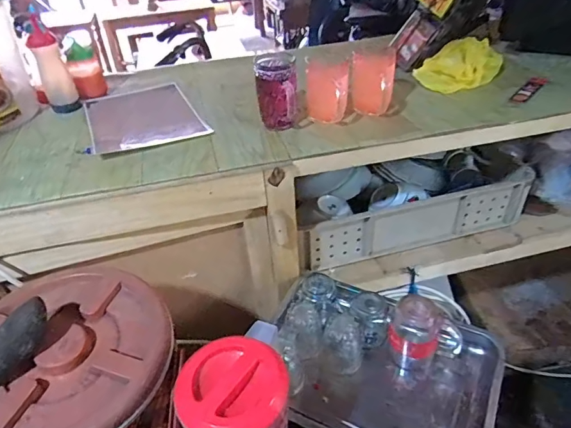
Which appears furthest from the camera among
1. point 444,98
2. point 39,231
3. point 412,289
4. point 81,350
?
point 412,289

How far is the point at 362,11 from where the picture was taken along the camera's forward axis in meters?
2.619

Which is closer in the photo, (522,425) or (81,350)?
(81,350)

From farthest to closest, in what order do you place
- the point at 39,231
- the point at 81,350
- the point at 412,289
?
the point at 412,289 → the point at 39,231 → the point at 81,350

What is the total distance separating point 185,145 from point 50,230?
0.254 meters

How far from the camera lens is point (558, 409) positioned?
1247 millimetres

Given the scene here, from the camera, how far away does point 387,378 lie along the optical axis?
0.715 meters

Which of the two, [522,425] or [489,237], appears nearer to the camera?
[489,237]

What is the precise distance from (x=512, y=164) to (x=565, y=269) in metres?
0.551

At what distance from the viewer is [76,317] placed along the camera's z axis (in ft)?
1.960

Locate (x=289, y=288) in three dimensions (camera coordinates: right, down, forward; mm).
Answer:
(7, 151, 870)

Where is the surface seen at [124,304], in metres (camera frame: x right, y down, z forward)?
(-0.230, 0.128, 0.615)

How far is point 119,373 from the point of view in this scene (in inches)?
21.00

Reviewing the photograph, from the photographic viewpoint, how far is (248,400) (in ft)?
1.566

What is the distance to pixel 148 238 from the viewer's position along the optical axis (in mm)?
751

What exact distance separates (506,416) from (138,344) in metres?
1.172

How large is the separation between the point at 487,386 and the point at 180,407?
1.591 feet

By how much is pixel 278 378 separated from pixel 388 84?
1.779ft

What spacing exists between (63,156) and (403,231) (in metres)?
0.696

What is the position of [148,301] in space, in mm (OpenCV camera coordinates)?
(-195, 125, 615)

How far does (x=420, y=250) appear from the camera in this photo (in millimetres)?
972

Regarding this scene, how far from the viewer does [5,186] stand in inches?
27.61

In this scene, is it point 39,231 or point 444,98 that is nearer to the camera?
point 39,231
